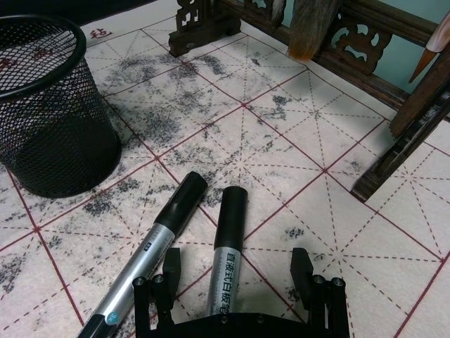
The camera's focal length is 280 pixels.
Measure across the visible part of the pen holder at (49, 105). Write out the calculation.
Real size ≈ 12.4 cm
Edges: (61, 18), (61, 198)
Size in pixels = 198 - 18 = 180 px
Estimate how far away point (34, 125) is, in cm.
15.7
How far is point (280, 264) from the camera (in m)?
0.184
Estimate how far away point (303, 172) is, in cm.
22.8
